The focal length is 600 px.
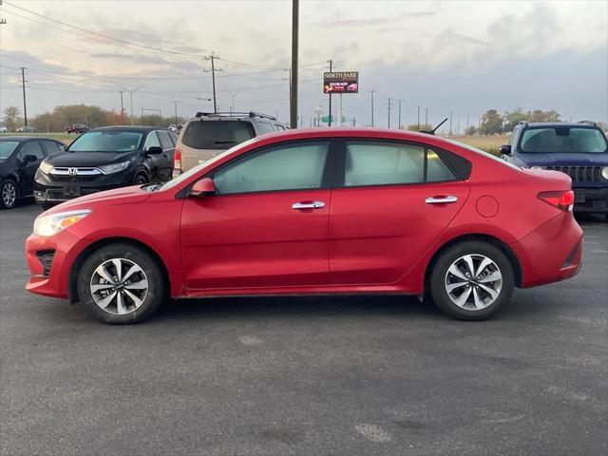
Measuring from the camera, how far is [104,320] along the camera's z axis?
17.2ft

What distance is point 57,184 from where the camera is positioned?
1208 cm

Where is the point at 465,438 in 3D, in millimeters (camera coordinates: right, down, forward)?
(883, 1154, 3293)

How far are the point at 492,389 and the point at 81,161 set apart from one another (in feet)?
34.1

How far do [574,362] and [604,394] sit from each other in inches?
21.8

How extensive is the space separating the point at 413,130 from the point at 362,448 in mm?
3552

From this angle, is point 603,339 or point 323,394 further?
point 603,339

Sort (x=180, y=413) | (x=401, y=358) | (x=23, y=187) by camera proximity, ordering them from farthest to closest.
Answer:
(x=23, y=187) → (x=401, y=358) → (x=180, y=413)

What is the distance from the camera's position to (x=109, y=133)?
13.6m

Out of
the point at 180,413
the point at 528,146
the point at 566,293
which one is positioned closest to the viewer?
the point at 180,413

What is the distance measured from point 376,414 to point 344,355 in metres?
0.98

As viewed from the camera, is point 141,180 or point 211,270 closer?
point 211,270

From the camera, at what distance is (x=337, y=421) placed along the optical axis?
3486 millimetres

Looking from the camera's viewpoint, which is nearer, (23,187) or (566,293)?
(566,293)

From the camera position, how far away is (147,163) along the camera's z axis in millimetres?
13211

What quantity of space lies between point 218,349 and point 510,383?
2171mm

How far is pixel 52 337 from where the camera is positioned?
4980 millimetres

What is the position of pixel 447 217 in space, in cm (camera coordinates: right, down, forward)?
(125, -9, 520)

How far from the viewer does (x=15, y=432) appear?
3.37 meters

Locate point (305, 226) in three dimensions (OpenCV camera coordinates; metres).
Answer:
(0.01, -0.01, 5.16)

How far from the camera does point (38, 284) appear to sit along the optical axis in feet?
17.4

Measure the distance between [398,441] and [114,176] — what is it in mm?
10177

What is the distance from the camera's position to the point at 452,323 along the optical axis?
5324 millimetres
